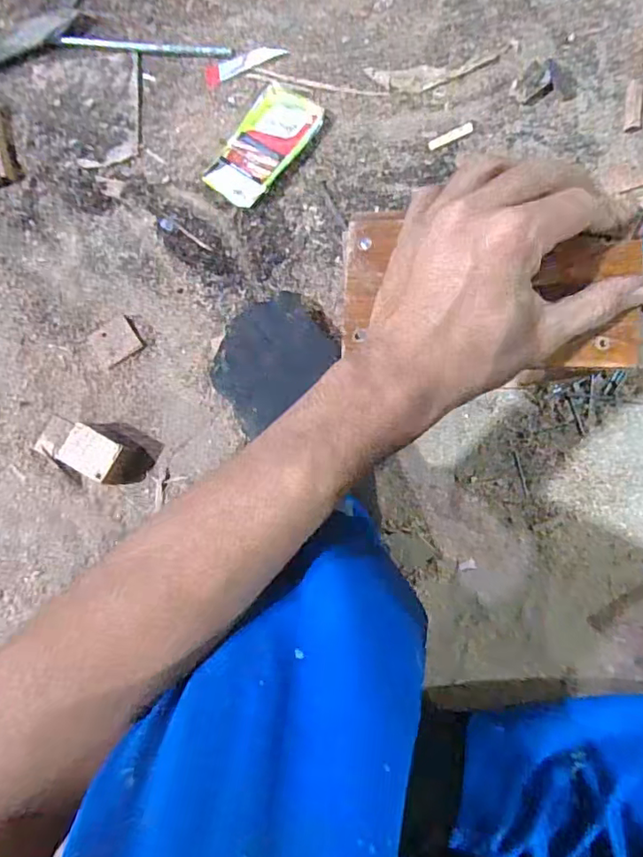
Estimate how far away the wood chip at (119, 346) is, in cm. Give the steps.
Opposite edges: (92, 356), (136, 329)
Physical size ≈ 4.6 cm
Apparent size = sqrt((136 - 92)^2 + (356 - 329)^2) = 52 px
Focal length ≈ 560 px
Depth = focal length * physical size / apparent size = 560 * 4.6 / 52 = 49.5 cm
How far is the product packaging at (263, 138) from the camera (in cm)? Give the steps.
Opposite edges: (302, 95), (227, 200)
Physical size ≈ 11.2 cm
Apparent size = sqrt((302 - 227)^2 + (200 - 95)^2) = 129 px
Depth = focal length * physical size / apparent size = 560 * 11.2 / 129 = 48.6 cm
